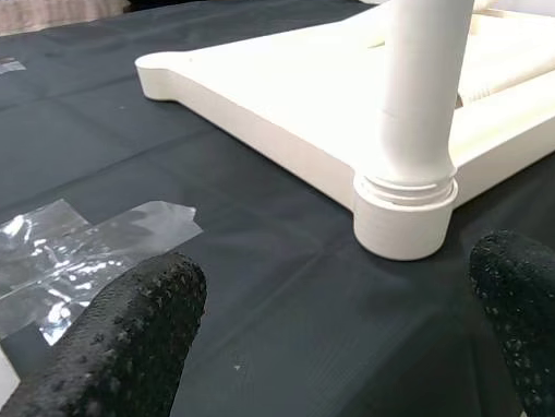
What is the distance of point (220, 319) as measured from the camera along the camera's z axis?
0.677 ft

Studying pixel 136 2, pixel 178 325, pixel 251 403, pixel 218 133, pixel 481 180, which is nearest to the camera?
pixel 178 325

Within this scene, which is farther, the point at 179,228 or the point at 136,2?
the point at 136,2

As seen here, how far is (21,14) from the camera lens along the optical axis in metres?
1.181

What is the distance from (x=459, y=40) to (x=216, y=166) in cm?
19.7

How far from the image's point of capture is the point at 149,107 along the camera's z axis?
444mm

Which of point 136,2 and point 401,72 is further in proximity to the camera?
point 136,2

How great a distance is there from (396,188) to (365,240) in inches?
1.45

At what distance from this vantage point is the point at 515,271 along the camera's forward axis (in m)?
0.081

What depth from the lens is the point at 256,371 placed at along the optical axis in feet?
0.590

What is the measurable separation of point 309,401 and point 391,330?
5.0cm

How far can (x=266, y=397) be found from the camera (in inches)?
6.66

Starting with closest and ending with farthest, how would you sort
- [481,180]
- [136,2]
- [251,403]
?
[251,403], [481,180], [136,2]

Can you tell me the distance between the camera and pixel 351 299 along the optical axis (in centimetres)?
21.0

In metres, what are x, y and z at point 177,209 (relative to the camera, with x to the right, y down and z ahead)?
(-0.063, 0.001, 0.288)

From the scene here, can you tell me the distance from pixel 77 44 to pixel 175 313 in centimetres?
68.5

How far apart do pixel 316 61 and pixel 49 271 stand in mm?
346

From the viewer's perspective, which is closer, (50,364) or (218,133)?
(50,364)

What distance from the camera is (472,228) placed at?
0.249m

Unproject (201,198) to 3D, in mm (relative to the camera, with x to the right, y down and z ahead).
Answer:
(-50, -6, 299)

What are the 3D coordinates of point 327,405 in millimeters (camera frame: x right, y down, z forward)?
(19, 74, 164)

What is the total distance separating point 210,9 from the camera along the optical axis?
0.855m

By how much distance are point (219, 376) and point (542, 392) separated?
133 millimetres
